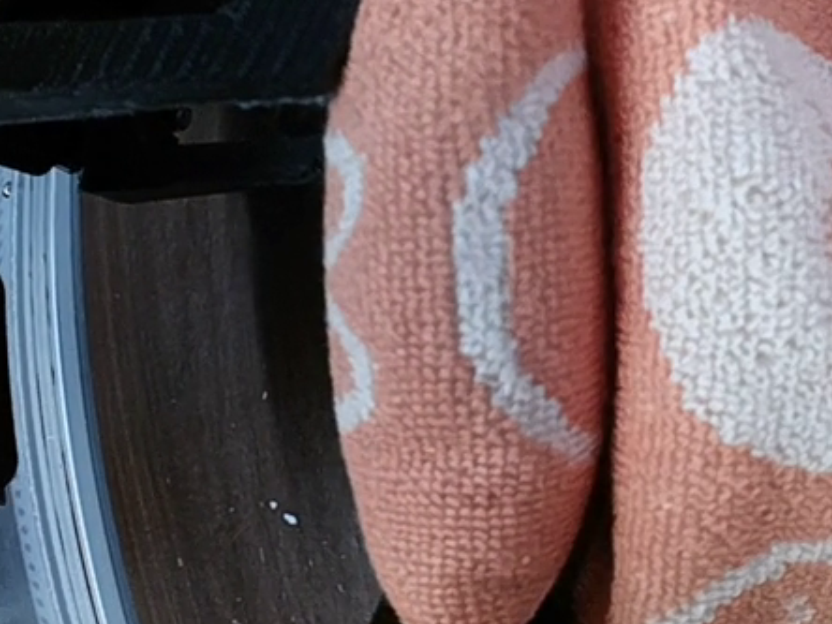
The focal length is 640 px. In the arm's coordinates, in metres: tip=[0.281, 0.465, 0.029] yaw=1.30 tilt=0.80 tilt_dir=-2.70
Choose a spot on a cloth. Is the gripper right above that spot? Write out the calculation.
Cloth: pixel (705, 158)
Going straight down, the gripper lands at: (523, 558)
Error right in the image ≈ 0.043 m
Error up in the image ≈ 0.058 m
Image right, in the arm's axes = (cos(yaw), sin(yaw)) = (cos(1.30), sin(1.30)) = (0.267, 0.964)
Image up, in the arm's axes = (-sin(yaw), cos(yaw)) = (-0.964, 0.267)
Move = error right × image right + error up × image up = 0.043 × (0.267, 0.964) + 0.058 × (-0.964, 0.267) = (-0.044, 0.057) m
Goal = tip + move = (0.281, 0.465) + (-0.044, 0.057) = (0.237, 0.522) m
Distance to move = √((-0.044)² + 0.057²) = 0.072 m
Lined up (within 0.02 m)? 0.072 ≥ 0.02, so no
